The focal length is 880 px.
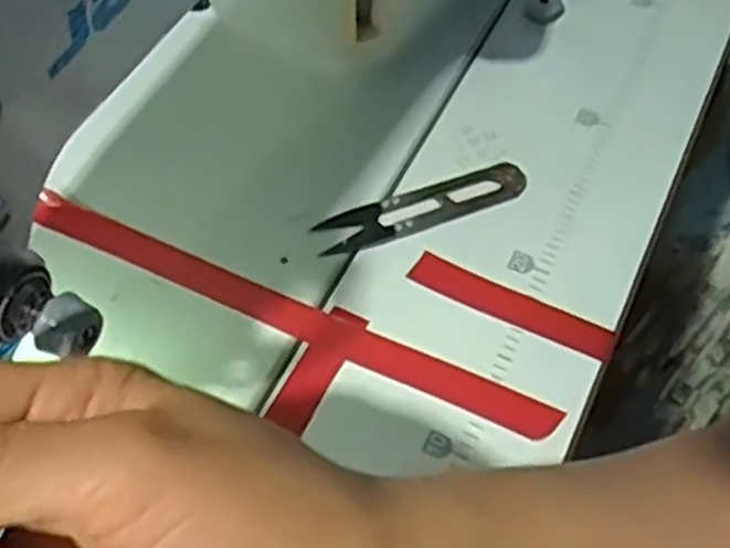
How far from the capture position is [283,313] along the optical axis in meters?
0.38

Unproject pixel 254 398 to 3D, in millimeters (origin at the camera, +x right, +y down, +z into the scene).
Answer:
(-46, 51, 363)

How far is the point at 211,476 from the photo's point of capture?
0.18m

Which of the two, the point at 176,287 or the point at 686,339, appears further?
the point at 686,339

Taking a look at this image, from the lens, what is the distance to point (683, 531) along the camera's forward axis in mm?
266

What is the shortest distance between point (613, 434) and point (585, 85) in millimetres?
739

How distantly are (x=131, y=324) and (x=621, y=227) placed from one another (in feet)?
0.76

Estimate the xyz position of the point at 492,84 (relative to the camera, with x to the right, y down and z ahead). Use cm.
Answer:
(6.6, -9.9, 45.9)

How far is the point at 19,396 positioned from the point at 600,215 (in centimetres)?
29.9

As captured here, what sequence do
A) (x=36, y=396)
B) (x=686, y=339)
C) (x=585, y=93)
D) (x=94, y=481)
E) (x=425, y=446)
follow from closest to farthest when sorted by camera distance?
(x=94, y=481) < (x=36, y=396) < (x=425, y=446) < (x=585, y=93) < (x=686, y=339)

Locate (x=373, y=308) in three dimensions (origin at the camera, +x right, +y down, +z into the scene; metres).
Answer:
(0.004, 0.015, 0.387)

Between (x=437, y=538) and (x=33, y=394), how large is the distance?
0.10m

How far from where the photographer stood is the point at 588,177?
17.04 inches

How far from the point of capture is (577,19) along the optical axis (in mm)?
491

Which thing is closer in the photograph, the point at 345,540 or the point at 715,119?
the point at 345,540

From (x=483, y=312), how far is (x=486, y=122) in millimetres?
112

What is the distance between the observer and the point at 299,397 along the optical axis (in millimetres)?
368

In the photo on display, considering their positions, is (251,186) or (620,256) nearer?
(620,256)

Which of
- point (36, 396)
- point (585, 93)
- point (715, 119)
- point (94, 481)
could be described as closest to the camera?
point (94, 481)

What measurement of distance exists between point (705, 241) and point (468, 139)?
0.44 meters

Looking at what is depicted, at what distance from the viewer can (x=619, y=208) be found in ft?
1.39

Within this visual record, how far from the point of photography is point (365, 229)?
41.0cm

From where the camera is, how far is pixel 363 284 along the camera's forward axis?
0.39 meters
